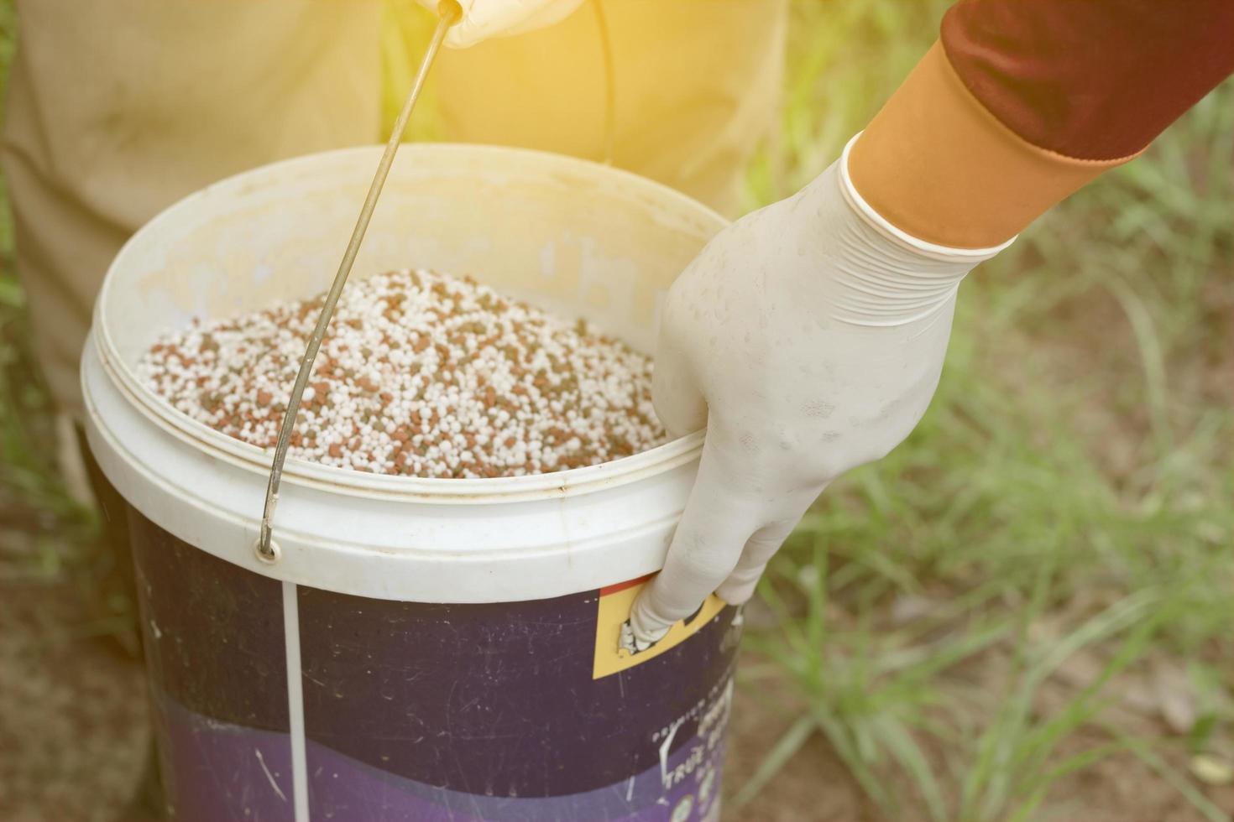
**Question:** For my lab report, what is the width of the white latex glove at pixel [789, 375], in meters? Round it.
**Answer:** 0.11

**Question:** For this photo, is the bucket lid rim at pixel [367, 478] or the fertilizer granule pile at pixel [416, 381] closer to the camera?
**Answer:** bucket lid rim

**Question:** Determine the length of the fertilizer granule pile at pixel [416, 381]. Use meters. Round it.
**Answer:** 0.23

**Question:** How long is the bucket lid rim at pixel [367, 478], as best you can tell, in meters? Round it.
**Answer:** 0.24

